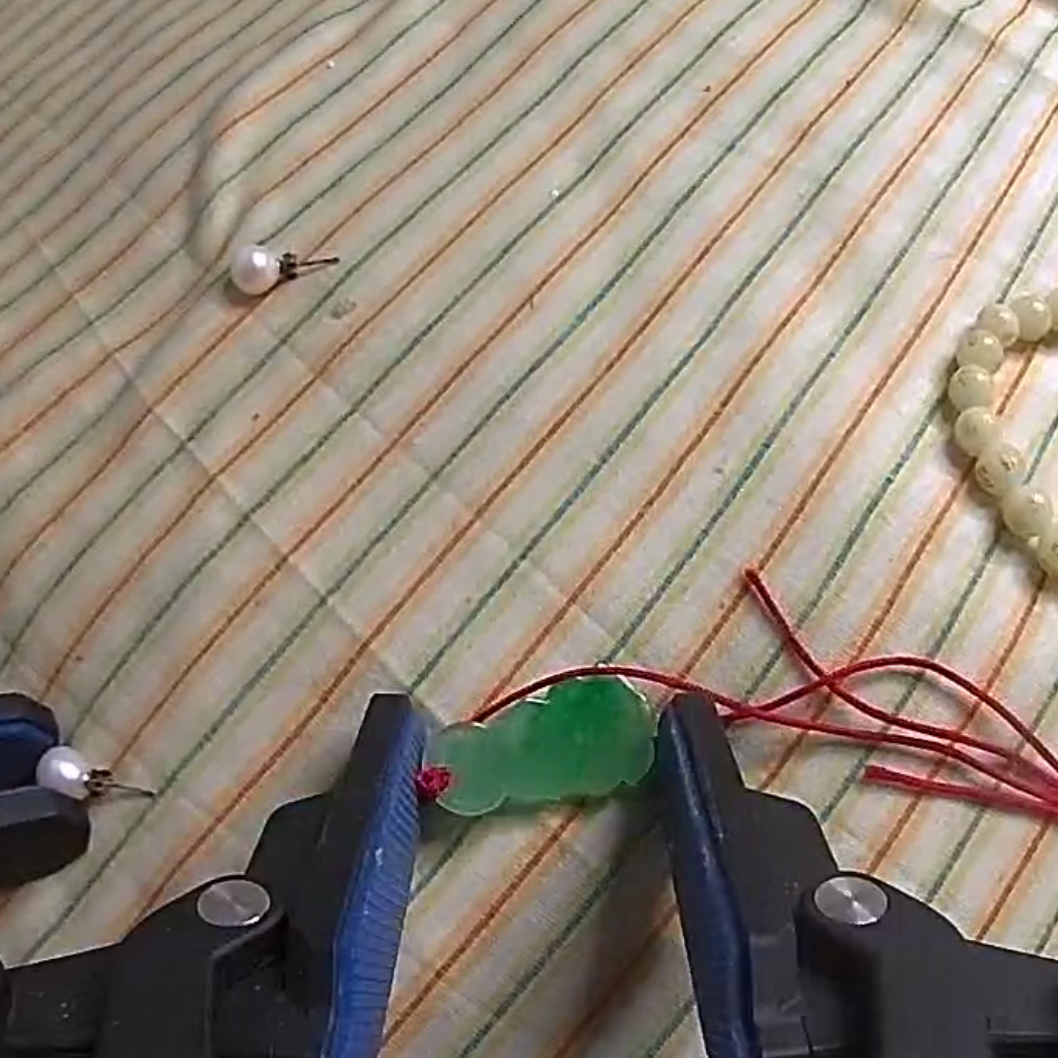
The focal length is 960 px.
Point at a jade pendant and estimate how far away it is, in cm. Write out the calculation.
Pixel: (554, 765)
Endpoints: (536, 695), (552, 807)
Size in the image = √((552 − 536)² + (807 − 695)²) = 113 px
Actual size ≈ 1.5 cm
Distance from the camera = focal length × actual size ÷ size in the image = 960 × 1.5 ÷ 113 = 12.7 cm
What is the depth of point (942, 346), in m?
0.15
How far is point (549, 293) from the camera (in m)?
0.16
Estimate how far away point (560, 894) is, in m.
0.12
